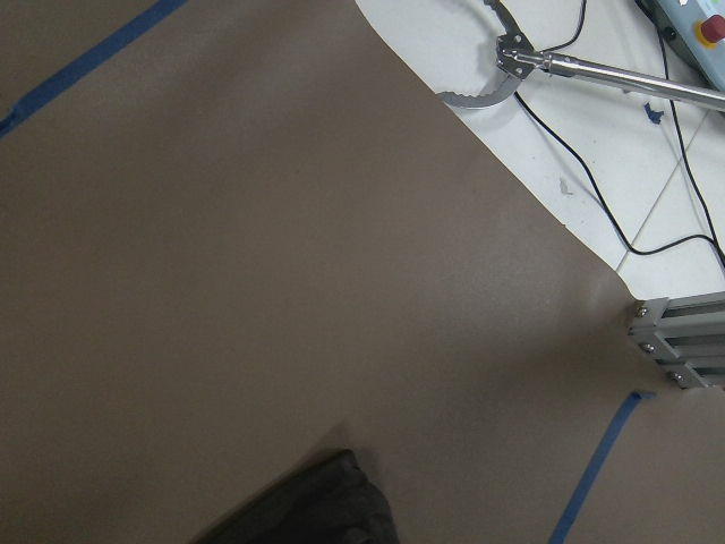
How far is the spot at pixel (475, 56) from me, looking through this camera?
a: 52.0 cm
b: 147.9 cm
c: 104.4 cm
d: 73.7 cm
a
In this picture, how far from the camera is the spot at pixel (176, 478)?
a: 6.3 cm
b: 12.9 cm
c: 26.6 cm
c
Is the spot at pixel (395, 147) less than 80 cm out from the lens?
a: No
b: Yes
b
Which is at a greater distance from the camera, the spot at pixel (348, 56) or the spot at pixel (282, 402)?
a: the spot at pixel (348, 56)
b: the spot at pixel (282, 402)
a
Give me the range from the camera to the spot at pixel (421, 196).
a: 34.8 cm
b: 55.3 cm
a
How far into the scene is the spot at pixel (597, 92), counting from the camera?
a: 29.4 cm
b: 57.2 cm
b
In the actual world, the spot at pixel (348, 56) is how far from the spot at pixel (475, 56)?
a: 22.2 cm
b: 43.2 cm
a
